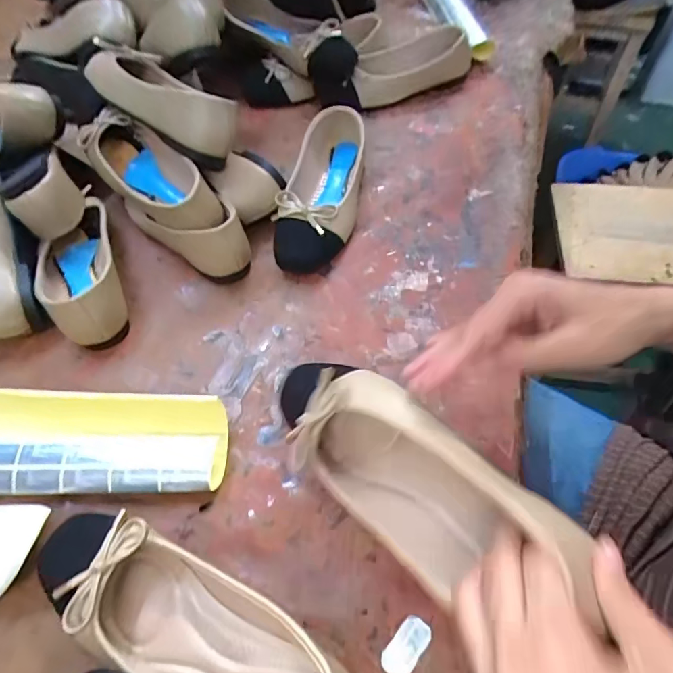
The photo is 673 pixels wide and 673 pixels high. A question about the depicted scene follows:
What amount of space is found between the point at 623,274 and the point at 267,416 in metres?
0.635

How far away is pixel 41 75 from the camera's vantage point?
0.653 m

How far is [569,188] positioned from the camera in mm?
818

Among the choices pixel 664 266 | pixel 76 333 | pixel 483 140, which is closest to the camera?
pixel 76 333

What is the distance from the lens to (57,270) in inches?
19.94

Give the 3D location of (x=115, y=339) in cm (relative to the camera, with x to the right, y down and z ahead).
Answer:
(-22.2, 0.3, 46.0)

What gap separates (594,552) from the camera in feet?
0.713

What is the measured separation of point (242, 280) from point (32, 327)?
21.5cm

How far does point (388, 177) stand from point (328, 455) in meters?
0.384

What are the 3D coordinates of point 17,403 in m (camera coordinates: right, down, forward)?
(-0.276, 0.057, 0.394)

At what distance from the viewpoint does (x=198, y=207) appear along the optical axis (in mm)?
462

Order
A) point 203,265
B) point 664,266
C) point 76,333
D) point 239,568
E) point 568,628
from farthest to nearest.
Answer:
1. point 664,266
2. point 203,265
3. point 76,333
4. point 239,568
5. point 568,628

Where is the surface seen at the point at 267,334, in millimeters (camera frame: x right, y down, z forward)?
(-70, -2, 460)

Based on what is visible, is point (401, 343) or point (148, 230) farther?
point (148, 230)

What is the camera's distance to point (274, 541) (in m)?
0.354

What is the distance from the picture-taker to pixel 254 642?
30.6 centimetres

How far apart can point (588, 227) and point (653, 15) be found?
0.880 metres

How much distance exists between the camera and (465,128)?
0.624m

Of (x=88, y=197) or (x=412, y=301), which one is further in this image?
(x=88, y=197)

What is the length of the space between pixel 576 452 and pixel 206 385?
14.90 inches

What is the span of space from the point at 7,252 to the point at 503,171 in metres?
0.565

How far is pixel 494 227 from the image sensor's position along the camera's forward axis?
0.529 metres

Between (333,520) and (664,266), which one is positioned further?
(664,266)
